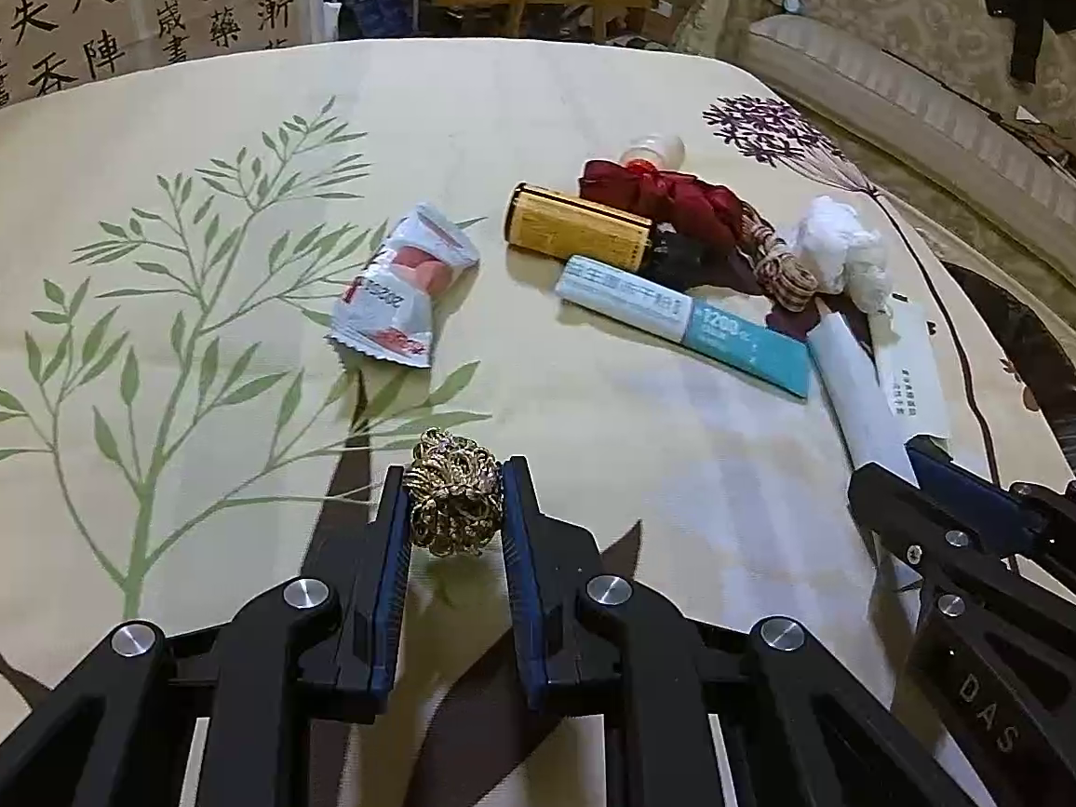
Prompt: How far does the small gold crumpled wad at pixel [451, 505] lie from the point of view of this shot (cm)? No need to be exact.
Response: Depth: 11 cm.

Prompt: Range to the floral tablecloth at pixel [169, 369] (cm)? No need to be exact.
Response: Its depth is about 17 cm.

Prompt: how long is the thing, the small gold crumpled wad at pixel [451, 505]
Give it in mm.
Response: 26 mm end to end.

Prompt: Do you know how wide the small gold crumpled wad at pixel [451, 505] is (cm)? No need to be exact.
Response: About 2 cm, judging by the image.

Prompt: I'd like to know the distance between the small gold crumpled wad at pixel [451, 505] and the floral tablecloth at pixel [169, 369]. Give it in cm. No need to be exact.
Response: 11 cm or so.

